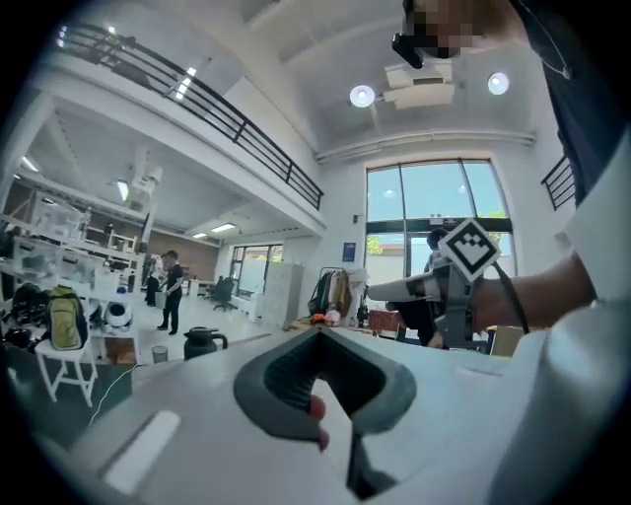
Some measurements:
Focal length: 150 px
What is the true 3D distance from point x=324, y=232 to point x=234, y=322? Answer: It's about 11.3 feet.
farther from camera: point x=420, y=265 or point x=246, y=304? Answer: It would be point x=246, y=304.
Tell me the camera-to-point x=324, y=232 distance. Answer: 12.5 feet, roughly.
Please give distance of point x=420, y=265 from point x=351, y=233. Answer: Close to 5.6 feet.
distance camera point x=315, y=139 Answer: The depth is 11.5 feet.
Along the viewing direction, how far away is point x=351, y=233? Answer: 11.3 feet from the camera.
